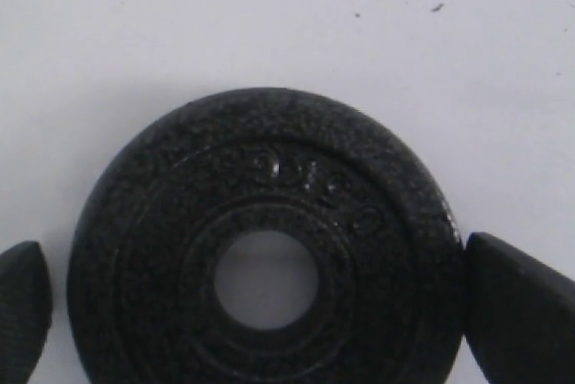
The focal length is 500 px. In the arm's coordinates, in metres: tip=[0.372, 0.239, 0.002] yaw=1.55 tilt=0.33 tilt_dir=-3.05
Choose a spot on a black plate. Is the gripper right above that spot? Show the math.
Black plate: at (266, 262)
Where the gripper would land: (259, 280)
Offset right in the picture ≈ 0.001 m
Offset up in the picture ≈ 0.005 m
Picture right, in the arm's axes = (cos(yaw), sin(yaw)) = (cos(1.55), sin(1.55)) = (0.021, 1.000)
Picture up, in the arm's axes = (-sin(yaw), cos(yaw)) = (-1.000, 0.021)
Move = offset right * picture right + offset up * picture up = 0.001 * (0.021, 1.000) + 0.005 * (-1.000, 0.021) = (-0.005, 0.001) m
Target = tip + move = (0.372, 0.239) + (-0.005, 0.001) = (0.367, 0.240) m
Length of the move = sqrt((-0.005)^2 + 0.001^2) = 0.005 m
Lined up (within 0.02 m)? 0.005 < 0.02, so yes
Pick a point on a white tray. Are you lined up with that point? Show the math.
White tray: at (234, 8)
Where the gripper would land: (259, 280)
Offset right in the picture ≈ -0.007 m
Offset up in the picture ≈ 0.066 m
Picture right, in the arm's axes = (cos(yaw), sin(yaw)) = (cos(1.55), sin(1.55)) = (0.021, 1.000)
Picture up, in the arm's axes = (-sin(yaw), cos(yaw)) = (-1.000, 0.021)
Move = offset right * picture right + offset up * picture up = -0.007 * (0.021, 1.000) + 0.066 * (-1.000, 0.021) = (-0.066, -0.006) m
Target = tip + move = (0.372, 0.239) + (-0.066, -0.006) = (0.306, 0.233) m
Length of the move = sqrt((-0.066)^2 + (-0.006)^2) = 0.066 m
Lined up (within 0.02 m)? 0.066 >= 0.02, so no
